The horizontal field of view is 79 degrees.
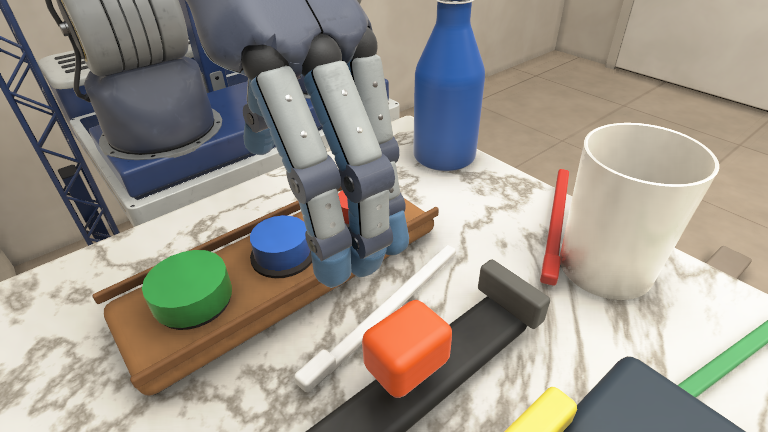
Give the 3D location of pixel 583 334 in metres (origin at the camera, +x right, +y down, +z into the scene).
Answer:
(0.155, 0.092, 0.365)

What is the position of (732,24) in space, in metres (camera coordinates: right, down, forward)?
(1.857, -1.021, 2.504)

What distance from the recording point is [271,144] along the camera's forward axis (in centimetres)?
24.1

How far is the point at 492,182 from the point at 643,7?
9.653ft

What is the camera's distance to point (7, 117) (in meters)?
1.523

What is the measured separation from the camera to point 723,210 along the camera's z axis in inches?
75.35

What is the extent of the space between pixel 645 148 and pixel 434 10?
2.342 meters

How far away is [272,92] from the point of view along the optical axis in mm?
139

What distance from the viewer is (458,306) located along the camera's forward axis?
39.0cm

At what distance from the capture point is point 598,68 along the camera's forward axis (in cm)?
311.9

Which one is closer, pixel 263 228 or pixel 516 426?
pixel 516 426

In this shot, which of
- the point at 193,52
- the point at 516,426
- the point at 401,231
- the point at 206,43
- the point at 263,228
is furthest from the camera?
the point at 193,52

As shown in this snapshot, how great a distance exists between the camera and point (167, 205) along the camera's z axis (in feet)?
1.999

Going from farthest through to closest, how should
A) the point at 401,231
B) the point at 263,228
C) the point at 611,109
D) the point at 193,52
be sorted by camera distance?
the point at 611,109 → the point at 193,52 → the point at 263,228 → the point at 401,231

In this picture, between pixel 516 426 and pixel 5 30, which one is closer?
pixel 516 426

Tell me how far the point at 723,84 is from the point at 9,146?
133.06 inches

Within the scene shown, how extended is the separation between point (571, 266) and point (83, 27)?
548 millimetres

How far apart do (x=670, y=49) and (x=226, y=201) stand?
309.8 cm

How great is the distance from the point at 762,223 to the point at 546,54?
193.4 cm

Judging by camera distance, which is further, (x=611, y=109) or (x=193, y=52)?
(x=611, y=109)

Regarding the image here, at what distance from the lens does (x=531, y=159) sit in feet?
7.386

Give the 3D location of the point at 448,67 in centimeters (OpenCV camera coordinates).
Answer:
(6.5, -15.0, 47.5)

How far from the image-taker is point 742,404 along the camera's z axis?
12.49 inches
